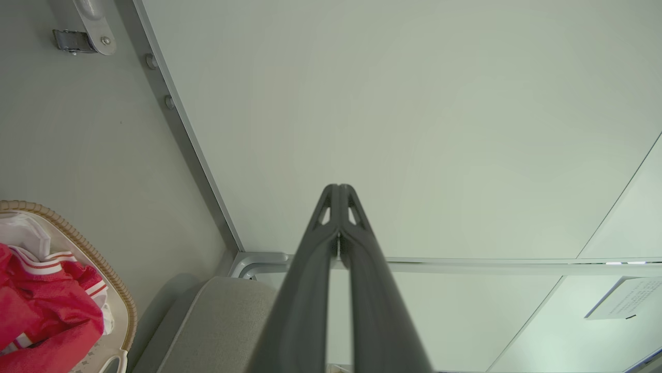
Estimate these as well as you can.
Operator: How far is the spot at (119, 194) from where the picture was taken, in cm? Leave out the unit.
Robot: 52
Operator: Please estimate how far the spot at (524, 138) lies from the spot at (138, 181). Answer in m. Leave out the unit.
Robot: 0.90
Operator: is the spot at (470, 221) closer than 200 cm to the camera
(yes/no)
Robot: yes
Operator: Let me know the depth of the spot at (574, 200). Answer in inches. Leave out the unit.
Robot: 25
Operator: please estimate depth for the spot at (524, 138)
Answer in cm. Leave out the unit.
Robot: 56
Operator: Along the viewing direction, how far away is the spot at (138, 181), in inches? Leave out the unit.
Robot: 22
